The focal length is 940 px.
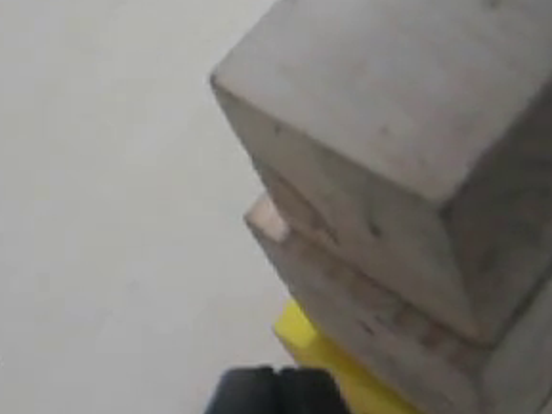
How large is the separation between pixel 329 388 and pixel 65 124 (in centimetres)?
36.5

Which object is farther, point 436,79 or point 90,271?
point 90,271

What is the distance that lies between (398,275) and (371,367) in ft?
0.16

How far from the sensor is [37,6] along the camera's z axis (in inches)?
20.05

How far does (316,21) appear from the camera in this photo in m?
0.12

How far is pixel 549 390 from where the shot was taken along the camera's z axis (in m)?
0.16

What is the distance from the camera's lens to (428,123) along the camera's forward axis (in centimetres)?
10.9

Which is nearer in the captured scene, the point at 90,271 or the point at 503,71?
the point at 503,71

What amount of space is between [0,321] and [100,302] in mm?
45

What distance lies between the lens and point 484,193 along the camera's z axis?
0.11 m

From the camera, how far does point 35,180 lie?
1.443 ft

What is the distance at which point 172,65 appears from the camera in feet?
1.50

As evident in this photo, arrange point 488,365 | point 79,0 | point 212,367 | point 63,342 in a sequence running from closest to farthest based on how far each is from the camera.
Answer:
point 488,365 → point 212,367 → point 63,342 → point 79,0

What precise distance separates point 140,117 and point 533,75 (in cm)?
34.8

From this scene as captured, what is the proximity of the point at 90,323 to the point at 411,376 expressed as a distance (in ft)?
0.81

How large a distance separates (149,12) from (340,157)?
0.39 metres

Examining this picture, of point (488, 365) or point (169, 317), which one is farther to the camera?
point (169, 317)

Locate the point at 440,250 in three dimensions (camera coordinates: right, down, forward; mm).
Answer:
(20, 5, 116)

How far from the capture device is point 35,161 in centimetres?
44.7

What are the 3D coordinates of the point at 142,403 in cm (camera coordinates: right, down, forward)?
(-5.1, 7.5, 36.1)

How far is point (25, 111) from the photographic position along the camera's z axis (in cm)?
46.6

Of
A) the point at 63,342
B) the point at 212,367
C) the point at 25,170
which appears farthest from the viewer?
the point at 25,170

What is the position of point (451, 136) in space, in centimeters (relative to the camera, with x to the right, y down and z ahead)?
(2.0, -0.8, 10.7)
